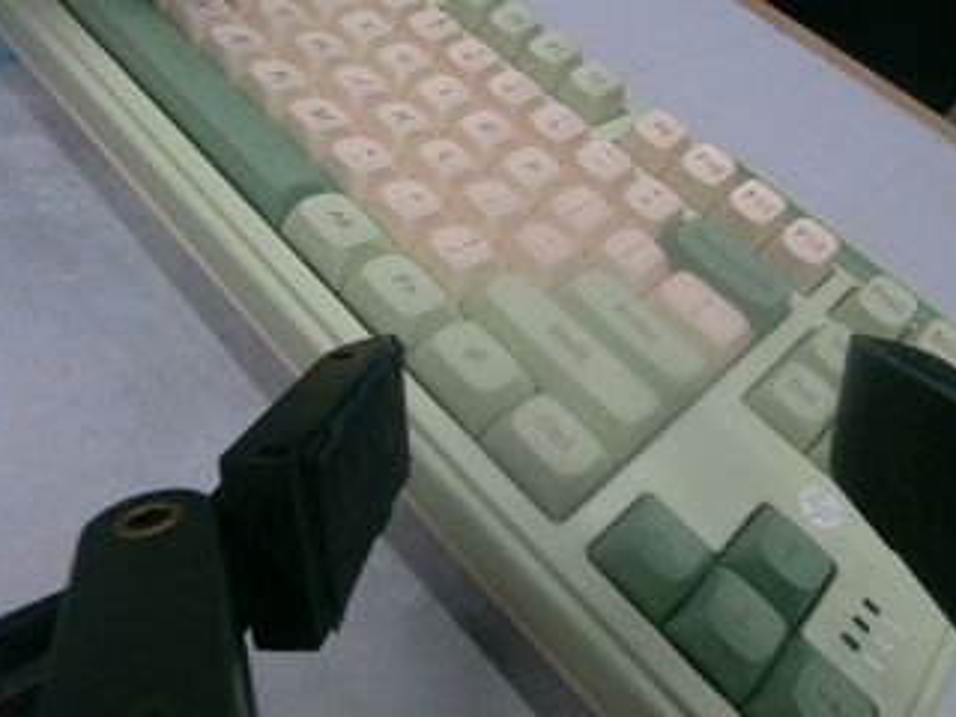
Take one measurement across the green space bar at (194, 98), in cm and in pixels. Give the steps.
Physical size ~ 1.7 cm
Edges: (173, 118), (221, 73)
Apparent size = sqrt((221 - 173)**2 + (118 - 73)**2) = 66 px
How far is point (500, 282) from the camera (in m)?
0.148
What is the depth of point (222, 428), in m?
0.139
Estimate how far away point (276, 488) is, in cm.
6.5
